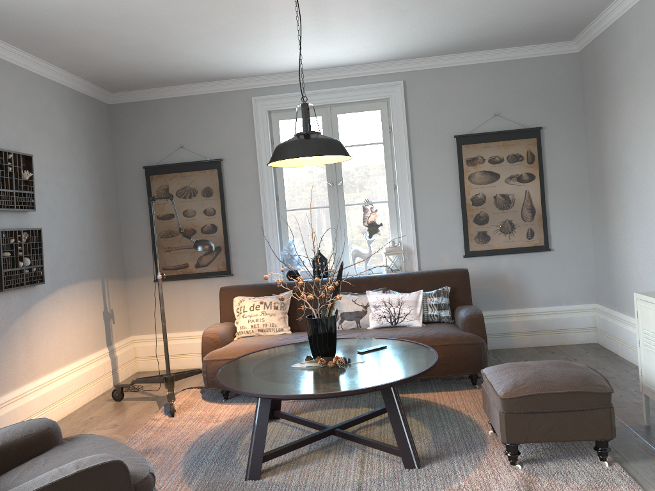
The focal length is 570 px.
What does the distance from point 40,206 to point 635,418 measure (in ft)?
14.1

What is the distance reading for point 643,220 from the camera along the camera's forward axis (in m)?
4.17

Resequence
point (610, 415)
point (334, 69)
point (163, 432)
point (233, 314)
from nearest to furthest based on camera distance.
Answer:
point (610, 415)
point (163, 432)
point (233, 314)
point (334, 69)

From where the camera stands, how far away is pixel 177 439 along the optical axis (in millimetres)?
3527

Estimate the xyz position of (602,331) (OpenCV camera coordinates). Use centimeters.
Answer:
(244, 80, 503)

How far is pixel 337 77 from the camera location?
5.34 metres

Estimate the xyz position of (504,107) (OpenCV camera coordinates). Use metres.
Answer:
(1.63, -1.24, 5.22)

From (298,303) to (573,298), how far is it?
8.36 ft

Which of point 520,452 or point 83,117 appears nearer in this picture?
point 520,452

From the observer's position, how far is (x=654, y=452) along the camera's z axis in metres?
2.86

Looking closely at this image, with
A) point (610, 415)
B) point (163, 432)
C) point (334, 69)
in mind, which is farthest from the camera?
point (334, 69)

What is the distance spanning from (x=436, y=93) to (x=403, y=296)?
79.5 inches

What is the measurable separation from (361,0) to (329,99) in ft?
5.42

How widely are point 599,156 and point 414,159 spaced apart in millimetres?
1584

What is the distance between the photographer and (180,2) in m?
3.52

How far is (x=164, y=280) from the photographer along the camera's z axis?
5.54 metres

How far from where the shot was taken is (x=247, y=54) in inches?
183

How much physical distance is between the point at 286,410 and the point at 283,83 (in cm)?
304

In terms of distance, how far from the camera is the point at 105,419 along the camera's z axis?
4189 millimetres

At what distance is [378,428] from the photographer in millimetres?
3494

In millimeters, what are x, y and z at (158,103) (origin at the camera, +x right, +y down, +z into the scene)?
(-1648, -1345, 5527)

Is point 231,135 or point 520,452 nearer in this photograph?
point 520,452

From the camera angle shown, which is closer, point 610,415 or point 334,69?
point 610,415
